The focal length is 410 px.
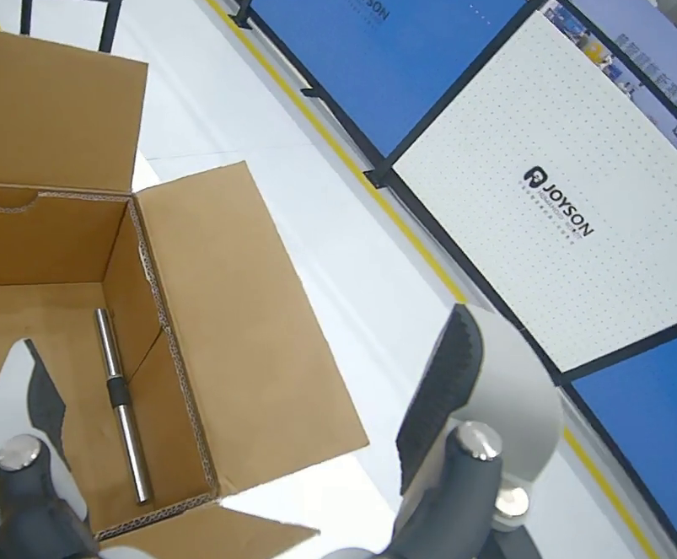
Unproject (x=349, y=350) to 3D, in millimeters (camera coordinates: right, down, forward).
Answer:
(19, 295, 1596)

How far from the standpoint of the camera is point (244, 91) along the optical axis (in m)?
2.16

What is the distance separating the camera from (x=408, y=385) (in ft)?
5.56

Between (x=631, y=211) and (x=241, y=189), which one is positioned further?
(x=631, y=211)

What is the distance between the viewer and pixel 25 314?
15.20 inches

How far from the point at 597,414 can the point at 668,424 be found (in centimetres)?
28.8

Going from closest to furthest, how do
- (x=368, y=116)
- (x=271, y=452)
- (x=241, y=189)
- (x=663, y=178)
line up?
(x=271, y=452) < (x=241, y=189) < (x=663, y=178) < (x=368, y=116)

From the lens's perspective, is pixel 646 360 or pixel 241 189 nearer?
pixel 241 189

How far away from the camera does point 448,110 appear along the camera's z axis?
2293 millimetres

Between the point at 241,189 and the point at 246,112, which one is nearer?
the point at 241,189

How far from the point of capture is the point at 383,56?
2.36 m

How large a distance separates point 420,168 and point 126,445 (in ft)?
7.65

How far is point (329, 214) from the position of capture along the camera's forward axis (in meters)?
2.02

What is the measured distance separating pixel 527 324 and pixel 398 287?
834mm

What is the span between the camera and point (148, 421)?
14.25 inches

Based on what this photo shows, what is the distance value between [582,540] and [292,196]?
1919mm

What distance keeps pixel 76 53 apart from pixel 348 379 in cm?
136.7

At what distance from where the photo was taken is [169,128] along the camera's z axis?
164.2 centimetres

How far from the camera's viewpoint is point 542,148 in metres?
2.11

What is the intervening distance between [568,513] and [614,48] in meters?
1.96

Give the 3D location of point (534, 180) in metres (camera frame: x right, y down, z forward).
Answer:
(0.916, -0.455, 2.171)

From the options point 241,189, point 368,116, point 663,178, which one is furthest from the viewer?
point 368,116

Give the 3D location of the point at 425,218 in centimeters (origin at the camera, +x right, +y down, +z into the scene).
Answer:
(46.9, -32.1, 252.3)
